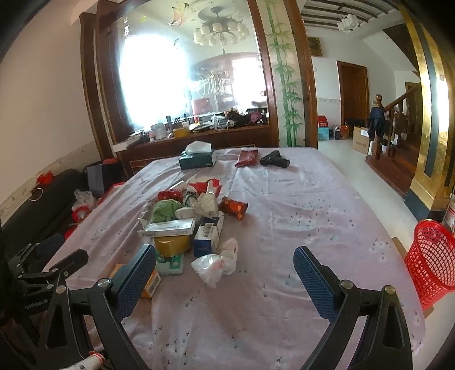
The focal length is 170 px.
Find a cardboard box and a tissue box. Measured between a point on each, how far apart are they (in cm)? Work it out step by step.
Cardboard box: at (361, 143), depth: about 249.9 cm
Tissue box: at (196, 159), depth: about 70.6 cm
Difference across the image: about 291.3 cm
Depth difference = 249.9 - 70.6 = 179.3 cm
Distance = sqrt(difference across the image^2 + depth difference^2) = sqrt(291.3^2 + 179.3^2) = 342.1 cm
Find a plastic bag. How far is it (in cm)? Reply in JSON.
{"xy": [84, 198], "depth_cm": 100.5}
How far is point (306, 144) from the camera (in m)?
1.043
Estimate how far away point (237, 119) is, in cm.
96.7
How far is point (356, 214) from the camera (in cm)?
31.2
